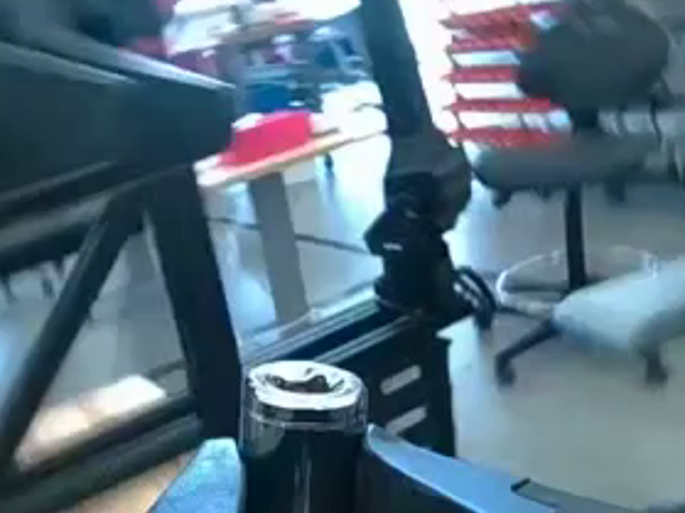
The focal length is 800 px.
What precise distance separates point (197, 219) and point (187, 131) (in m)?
0.449

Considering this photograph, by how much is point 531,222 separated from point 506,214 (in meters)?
0.171

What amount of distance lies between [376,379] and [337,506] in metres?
0.636

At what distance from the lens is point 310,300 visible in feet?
10.590

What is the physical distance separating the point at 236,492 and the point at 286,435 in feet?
0.046

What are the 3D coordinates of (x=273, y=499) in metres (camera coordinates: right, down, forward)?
(-0.009, 0.030, 0.096)

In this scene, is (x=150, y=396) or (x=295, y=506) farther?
(x=150, y=396)

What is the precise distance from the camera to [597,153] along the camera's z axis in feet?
7.804

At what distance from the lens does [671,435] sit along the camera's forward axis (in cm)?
195.8

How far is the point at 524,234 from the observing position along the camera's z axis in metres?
3.358

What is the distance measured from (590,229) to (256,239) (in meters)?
1.325

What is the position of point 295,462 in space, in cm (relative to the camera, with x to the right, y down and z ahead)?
(-0.6, 2.5, 9.6)

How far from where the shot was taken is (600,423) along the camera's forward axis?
6.740ft

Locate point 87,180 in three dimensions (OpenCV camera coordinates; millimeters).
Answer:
(-40, -12, 123)

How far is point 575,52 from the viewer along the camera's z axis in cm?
247.7

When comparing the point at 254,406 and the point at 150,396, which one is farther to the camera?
the point at 150,396

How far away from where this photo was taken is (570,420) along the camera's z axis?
2.087m

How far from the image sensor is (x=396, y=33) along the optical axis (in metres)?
0.622

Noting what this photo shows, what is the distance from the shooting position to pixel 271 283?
2977 mm

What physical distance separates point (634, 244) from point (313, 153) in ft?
4.104
